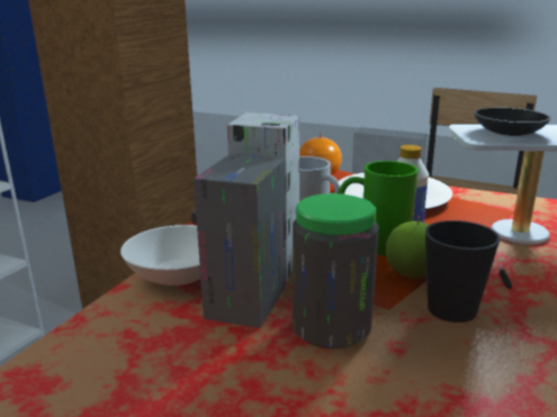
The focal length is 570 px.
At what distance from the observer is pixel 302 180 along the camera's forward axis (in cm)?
88.8

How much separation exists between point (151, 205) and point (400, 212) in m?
1.487

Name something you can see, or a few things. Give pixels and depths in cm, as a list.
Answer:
- bowl (164, 255): 75.5 cm
- cup (458, 268): 57.7 cm
- jar (333, 269): 52.9 cm

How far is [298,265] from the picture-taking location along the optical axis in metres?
0.551

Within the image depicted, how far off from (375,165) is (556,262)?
0.910ft

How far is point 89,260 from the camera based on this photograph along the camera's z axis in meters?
2.205

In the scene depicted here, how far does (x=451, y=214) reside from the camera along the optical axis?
0.911 m

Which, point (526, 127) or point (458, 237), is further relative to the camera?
point (526, 127)

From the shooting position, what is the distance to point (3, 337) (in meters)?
1.754

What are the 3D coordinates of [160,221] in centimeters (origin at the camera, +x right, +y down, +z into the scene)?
(-44.0, 5.3, 216.2)

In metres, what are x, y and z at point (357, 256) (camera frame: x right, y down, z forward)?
(0.074, 0.046, 0.528)

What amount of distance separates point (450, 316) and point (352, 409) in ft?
0.605

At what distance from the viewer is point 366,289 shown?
0.550 m

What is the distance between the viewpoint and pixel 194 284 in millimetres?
698

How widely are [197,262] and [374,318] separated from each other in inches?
9.91

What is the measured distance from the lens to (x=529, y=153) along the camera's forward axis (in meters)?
0.780

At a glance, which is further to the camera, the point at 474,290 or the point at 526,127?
the point at 526,127
